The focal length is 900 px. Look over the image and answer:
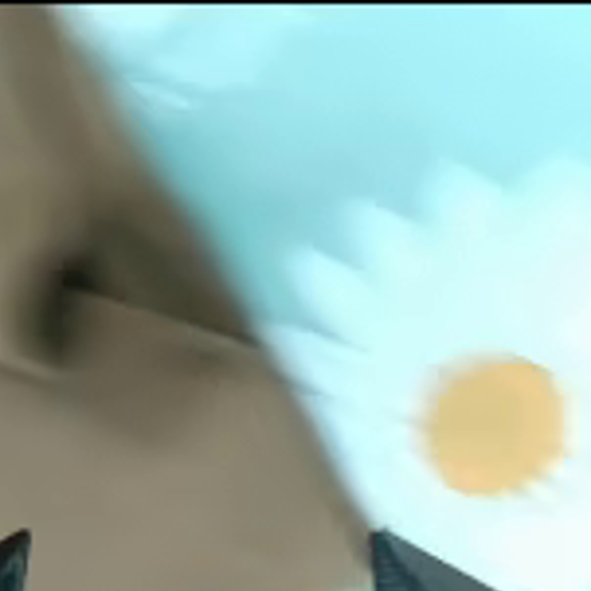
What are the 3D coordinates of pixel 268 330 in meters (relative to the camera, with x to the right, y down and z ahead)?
(-0.008, 0.010, 0.248)

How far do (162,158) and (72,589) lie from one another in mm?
157

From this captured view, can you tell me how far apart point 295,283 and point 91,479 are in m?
0.102

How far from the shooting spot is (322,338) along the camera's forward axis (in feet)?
0.793

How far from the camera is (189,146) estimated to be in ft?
0.795

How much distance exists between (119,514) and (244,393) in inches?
2.68

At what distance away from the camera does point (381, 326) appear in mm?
235

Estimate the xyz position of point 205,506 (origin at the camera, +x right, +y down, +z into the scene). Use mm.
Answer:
(-27, 65, 271)

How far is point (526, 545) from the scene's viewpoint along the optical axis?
23.6 centimetres

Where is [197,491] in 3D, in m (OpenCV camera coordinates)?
(-0.030, 0.060, 0.271)

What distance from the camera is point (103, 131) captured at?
0.251m

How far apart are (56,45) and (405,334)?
0.124 meters

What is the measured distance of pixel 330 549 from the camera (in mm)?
259

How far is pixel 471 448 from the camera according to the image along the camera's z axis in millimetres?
235

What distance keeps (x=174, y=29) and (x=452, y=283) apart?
0.315 feet

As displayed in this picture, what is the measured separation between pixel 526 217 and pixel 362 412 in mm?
66

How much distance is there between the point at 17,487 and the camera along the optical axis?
0.299 metres

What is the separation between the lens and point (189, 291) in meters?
0.253
